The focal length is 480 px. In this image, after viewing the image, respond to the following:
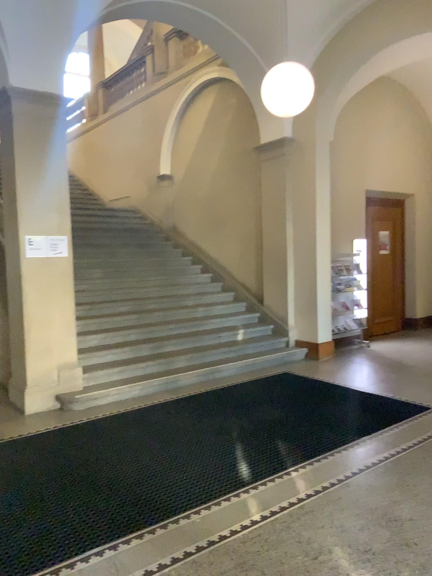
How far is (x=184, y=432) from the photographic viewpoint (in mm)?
4238

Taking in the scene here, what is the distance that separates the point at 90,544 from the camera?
260 centimetres

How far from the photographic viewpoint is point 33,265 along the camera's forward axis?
196 inches

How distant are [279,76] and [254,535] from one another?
388 cm

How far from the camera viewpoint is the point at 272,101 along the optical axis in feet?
15.1

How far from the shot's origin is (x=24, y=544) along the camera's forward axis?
8.54ft

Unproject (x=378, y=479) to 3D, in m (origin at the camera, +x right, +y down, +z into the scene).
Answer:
(1.11, 1.35, 3.27)

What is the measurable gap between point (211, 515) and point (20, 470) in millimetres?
1558

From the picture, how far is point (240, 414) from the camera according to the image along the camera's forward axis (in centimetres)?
468

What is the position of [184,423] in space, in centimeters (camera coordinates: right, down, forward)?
(-29, 132, 447)

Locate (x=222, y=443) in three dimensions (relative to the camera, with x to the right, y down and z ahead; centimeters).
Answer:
(6, 134, 396)

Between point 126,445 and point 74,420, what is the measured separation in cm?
89

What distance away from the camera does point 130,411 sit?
4.87 metres

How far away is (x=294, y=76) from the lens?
14.9ft

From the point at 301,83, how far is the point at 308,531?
12.5ft

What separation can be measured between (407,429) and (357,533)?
1692 mm

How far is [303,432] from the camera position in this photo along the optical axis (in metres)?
4.14
